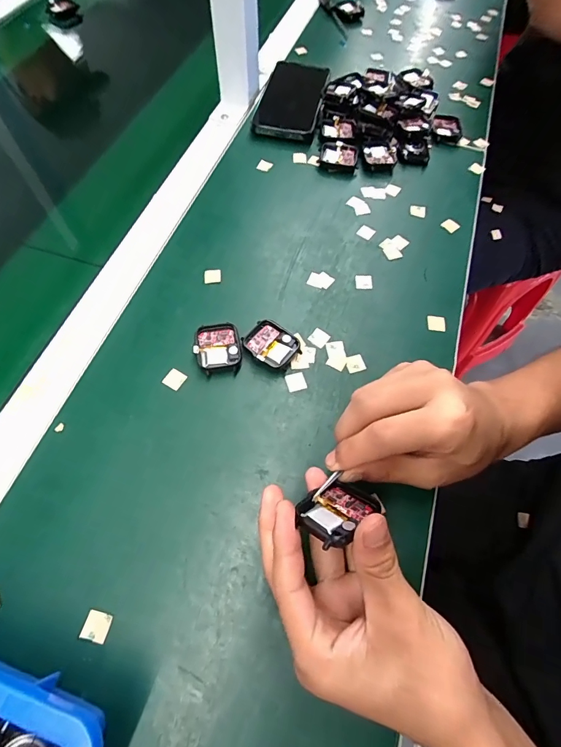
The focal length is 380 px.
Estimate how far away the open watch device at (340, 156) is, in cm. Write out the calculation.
Edge pixels: (319, 157), (357, 157)
Actual size ≈ 4.5 cm
Size in pixels = 357 - 319 = 38 px
Distance from the camera = focal length * actual size / size in pixels = 380 * 4.5 / 38 = 45.0 cm
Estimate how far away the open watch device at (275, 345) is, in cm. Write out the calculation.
Edge pixels: (251, 330), (290, 364)
Actual size ≈ 4.5 cm
Size in pixels = sqrt((290 - 251)^2 + (364 - 330)^2) = 52 px
Distance from the camera = focal length * actual size / size in pixels = 380 * 4.5 / 52 = 32.9 cm
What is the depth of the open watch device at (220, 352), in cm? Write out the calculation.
Edge pixels: (209, 325), (209, 375)
Actual size ≈ 4.3 cm
Size in pixels = 375 - 325 = 50 px
Distance from the camera = focal length * actual size / size in pixels = 380 * 4.3 / 50 = 32.7 cm
